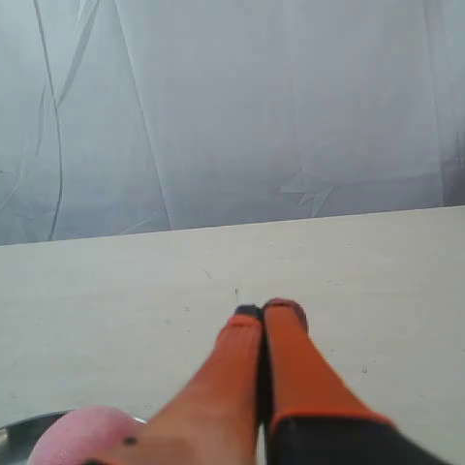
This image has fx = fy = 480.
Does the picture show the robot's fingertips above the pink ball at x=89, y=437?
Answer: Yes.
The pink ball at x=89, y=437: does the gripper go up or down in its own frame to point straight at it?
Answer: The gripper should go down.
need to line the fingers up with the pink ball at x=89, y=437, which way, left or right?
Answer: left
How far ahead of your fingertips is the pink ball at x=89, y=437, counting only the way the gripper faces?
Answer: It's 13.3 cm.
